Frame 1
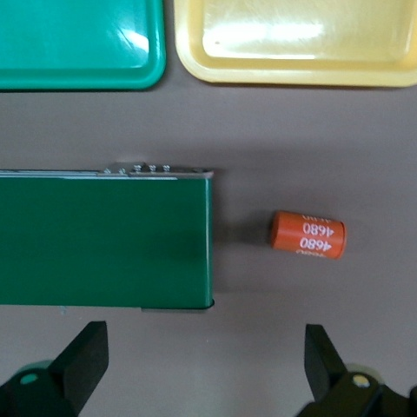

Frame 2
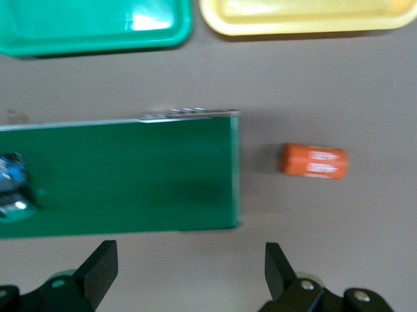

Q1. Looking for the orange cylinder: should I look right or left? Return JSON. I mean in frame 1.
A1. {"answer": "right"}

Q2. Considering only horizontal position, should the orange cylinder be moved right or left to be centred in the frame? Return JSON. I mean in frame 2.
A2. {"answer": "left"}

